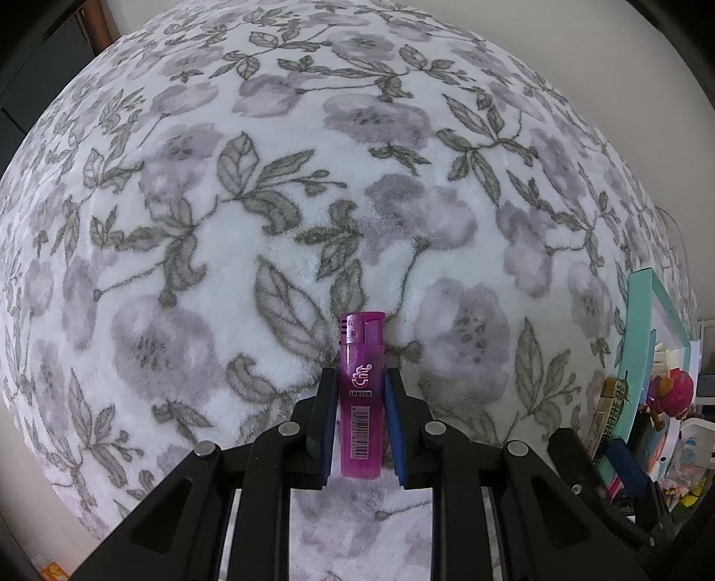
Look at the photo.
1. Would you say the floral blanket seen at (313,179) or the purple lighter seen at (361,393) is farther from the camera?
A. the purple lighter
B. the floral blanket
B. the floral blanket
2. Can you tell how far the spot at (406,535) is from the camera?
A. 21.0 centimetres
B. 37.6 centimetres
C. 67.3 centimetres
D. 11.7 centimetres
D. 11.7 centimetres
3. Is the spot at (352,227) further back in the scene than the spot at (496,461)?
A. Yes
B. No
A. Yes
